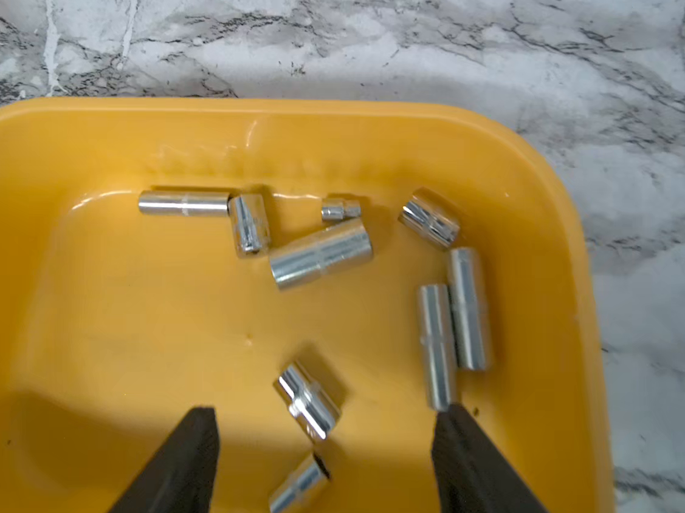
A gripper sweeps horizontally across the image from the right edge to the left edge. Which does it pass first, the thick socket near (334, 248) or the silver socket near (439, 359)?
Answer:
the silver socket
If you numbered the silver socket near (439, 359) and the thick socket near (334, 248) from right to left, which would get number 1: the thick socket near (334, 248) or the silver socket near (439, 359)?
Answer:
the silver socket
Which half of the picture (left or right) would you mask so that the part of the shallow yellow-orange plastic storage box near (62, 316) disappears?
Answer:
left
